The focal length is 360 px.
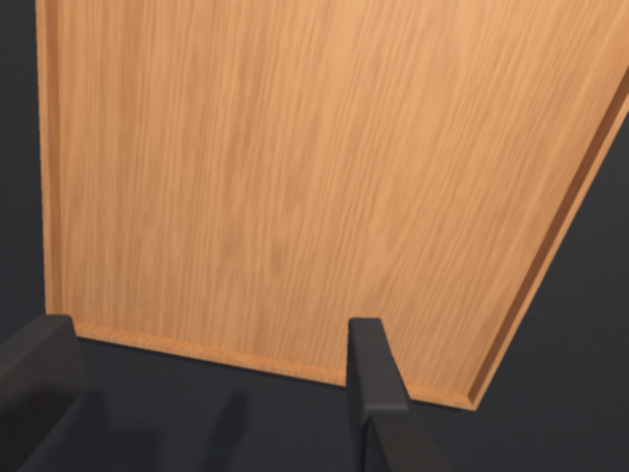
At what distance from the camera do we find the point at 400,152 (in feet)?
0.584

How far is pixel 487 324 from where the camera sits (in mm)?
213

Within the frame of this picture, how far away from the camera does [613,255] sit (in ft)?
0.657

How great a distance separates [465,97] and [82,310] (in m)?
0.237

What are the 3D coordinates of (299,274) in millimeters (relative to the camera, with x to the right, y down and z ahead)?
(-9, 22, 202)

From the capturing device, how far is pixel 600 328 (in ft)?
0.713

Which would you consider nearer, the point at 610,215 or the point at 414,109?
the point at 414,109

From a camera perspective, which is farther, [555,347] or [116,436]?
[116,436]

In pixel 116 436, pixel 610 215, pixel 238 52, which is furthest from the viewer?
pixel 116 436

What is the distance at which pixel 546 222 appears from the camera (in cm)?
19.1

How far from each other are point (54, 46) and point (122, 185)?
0.065 meters

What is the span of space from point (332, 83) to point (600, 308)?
201mm

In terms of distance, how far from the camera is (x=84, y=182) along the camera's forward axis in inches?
7.23

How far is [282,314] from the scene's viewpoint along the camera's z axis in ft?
0.691

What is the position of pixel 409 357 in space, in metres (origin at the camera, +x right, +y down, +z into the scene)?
(0.058, 0.075, 0.221)

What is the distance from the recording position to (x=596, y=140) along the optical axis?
17.3cm

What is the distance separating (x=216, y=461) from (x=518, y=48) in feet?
1.013
